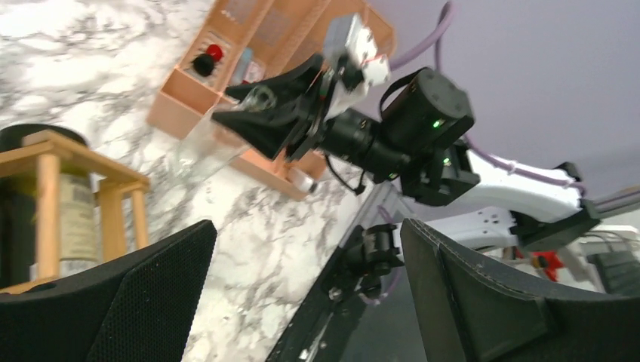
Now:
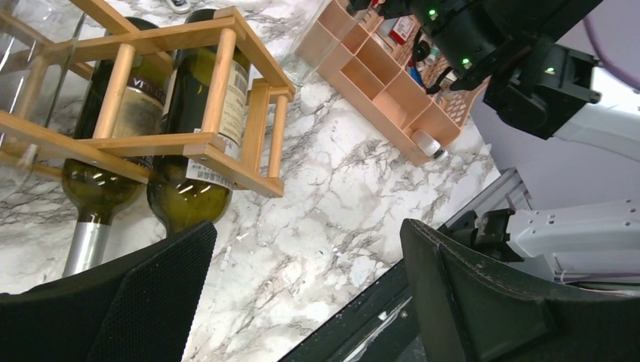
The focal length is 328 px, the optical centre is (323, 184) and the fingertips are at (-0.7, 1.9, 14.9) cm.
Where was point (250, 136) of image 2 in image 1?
[109, 239]
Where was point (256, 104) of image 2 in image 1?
[108, 206]
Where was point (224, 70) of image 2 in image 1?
[52, 200]
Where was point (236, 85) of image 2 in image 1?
[76, 199]
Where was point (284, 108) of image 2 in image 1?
[141, 200]
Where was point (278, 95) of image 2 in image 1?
[130, 191]
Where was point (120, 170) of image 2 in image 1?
out of view
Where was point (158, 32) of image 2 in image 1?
out of view
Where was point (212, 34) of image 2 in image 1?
[27, 161]
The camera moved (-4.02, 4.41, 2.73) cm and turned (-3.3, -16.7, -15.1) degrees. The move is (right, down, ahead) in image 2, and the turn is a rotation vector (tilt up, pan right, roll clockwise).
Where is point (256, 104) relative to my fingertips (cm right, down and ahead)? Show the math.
Match in image 1: (108, 206)
Lens distortion: small
Without the rotation = (108, 206) rotated by (3.3, 16.7, 15.1) degrees = (228, 148)
Disparity in y = 148 − 104 = 44 px
Pixels from centre = 148 − 184 = -36 px
Depth = (focal length × move down − pixels from centre × move ahead) ÷ disparity = (328 × 4.41 − (-36) × 2.73) ÷ 44 = (1446.48 − (-98.28)) ÷ 44 = 1544.76 ÷ 44 = 35.1 cm
Right of the camera = (x − centre x) × depth ÷ focal length = (256 − 323) × 35.1 ÷ 328 = -7.2 cm
Down from the camera = (y − centre y) × depth ÷ focal length = (104 − 184) × 35.1 ÷ 328 = -8.6 cm
From the fingertips = (right, down, depth) − fingertips = (-7.2, -8.6, 35.1) − (-0.7, 1.9, 14.9) = (-6.5, -10.5, 20.2) cm
Between the fingers? no
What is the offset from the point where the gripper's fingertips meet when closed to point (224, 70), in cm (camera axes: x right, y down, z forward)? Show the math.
Match in image 1: (52, 200)
Lens distortion: small
Without the rotation = (52, 200) rotated by (3.3, 16.7, 15.1) degrees = (190, 132)
Disparity in y = 132 − 70 = 62 px
Pixels from centre = 132 − 184 = -52 px
Depth = (focal length × move down − pixels from centre × move ahead) ÷ disparity = (328 × 4.41 − (-52) × 2.73) ÷ 62 = (1446.48 − (-141.96)) ÷ 62 = 1588.44 ÷ 62 = 25.6 cm
Right of the camera = (x − centre x) × depth ÷ focal length = (224 − 323) × 25.6 ÷ 328 = -7.7 cm
Down from the camera = (y − centre y) × depth ÷ focal length = (70 − 184) × 25.6 ÷ 328 = -8.9 cm
From the fingertips = (right, down, depth) − fingertips = (-7.7, -8.9, 25.6) − (-0.7, 1.9, 14.9) = (-7.0, -10.8, 10.7) cm
Between the fingers? no
